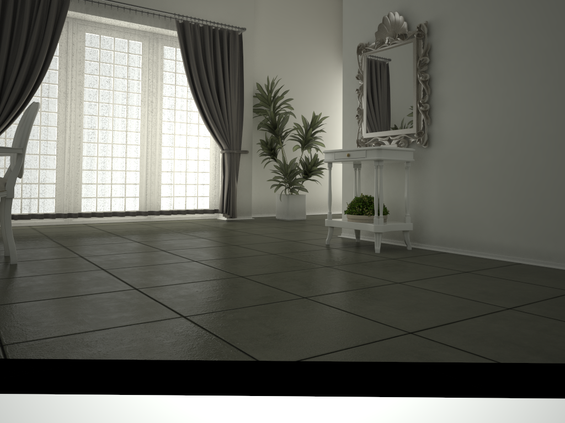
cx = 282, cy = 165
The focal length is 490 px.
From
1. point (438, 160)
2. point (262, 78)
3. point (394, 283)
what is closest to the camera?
point (394, 283)

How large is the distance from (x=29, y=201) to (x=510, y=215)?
15.5ft

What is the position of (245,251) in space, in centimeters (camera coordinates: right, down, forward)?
(-28, 65, 369)

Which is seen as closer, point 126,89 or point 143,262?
point 143,262

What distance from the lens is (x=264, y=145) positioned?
699 cm

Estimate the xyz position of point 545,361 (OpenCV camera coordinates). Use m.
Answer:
(0.78, 0.58, 1.45)

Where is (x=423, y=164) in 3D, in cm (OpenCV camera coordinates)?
(115, 0, 397)

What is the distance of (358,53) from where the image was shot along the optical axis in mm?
4564

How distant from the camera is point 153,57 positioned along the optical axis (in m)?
6.16

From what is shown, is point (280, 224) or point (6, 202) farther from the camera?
point (280, 224)

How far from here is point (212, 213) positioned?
6.91 meters

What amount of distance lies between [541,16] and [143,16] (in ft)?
15.2

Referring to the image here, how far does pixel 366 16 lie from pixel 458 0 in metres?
1.02

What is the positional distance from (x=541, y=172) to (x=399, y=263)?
110 centimetres

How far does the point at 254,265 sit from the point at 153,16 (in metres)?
4.26

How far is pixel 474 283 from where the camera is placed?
8.39 feet

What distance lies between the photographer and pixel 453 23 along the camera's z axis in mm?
3765

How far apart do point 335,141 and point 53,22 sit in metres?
4.65

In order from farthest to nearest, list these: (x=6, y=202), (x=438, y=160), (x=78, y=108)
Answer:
(x=78, y=108)
(x=438, y=160)
(x=6, y=202)

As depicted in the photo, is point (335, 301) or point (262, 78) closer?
point (335, 301)

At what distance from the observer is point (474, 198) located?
357 centimetres

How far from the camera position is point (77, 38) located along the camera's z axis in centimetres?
566

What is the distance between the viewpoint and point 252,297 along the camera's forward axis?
7.30ft
